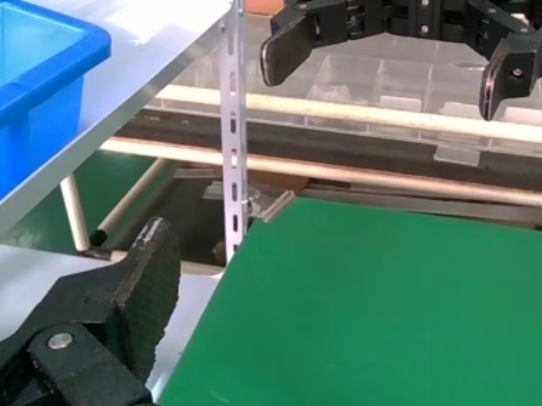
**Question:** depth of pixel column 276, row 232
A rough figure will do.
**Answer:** Roughly 80 centimetres

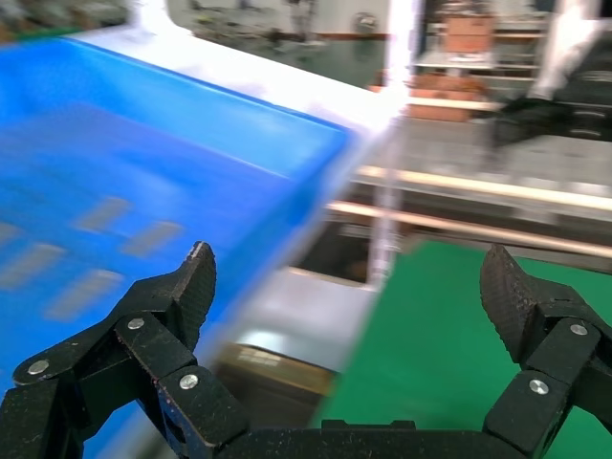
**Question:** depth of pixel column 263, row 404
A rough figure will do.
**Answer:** Roughly 63 centimetres

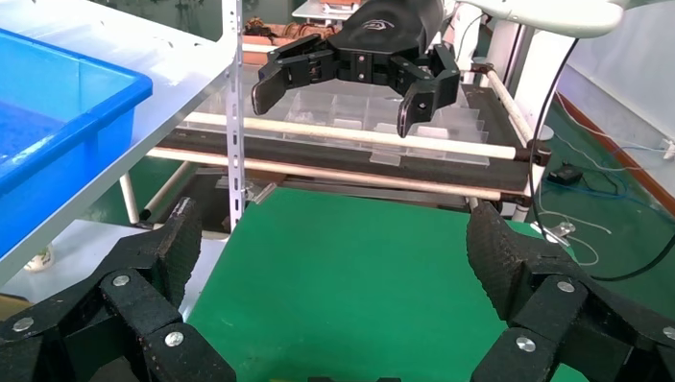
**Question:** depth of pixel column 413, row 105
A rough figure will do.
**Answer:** Roughly 32 centimetres

